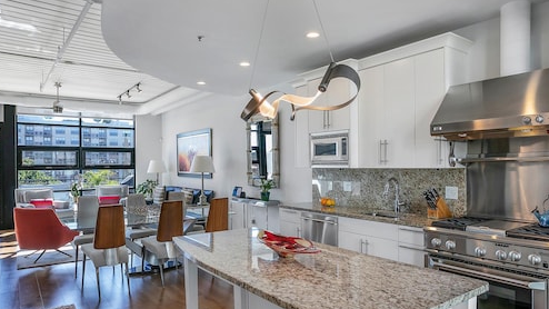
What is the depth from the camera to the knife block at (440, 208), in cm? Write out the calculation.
Edges: (427, 212), (451, 212)
True size across the line of sight ≈ 22.7 cm
Size in pixels = 451 - 427 = 24 px
Focal length ≈ 390 px
Depth = focal length × true size / size in pixels = 390 × 22.7 / 24 = 368.9 cm
